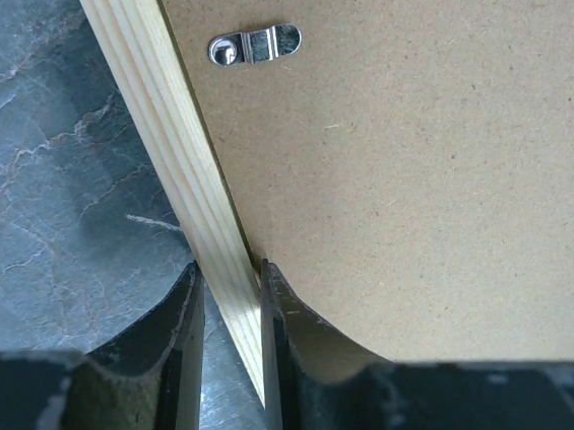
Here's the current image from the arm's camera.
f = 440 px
which is deeper the point at (198, 143) or the point at (443, 252)
the point at (443, 252)
Which one is more distant from the lens: the point at (358, 405) or the point at (160, 246)?
the point at (160, 246)
Quick one: the point at (336, 363) nearer the lens than the point at (311, 105)? Reply YES or NO.
YES
Looking at this photo, what's the depth of the point at (385, 150)? Round it.
15 cm
Distance, the point at (336, 363) to the point at (160, 246)? Round it.
9 cm
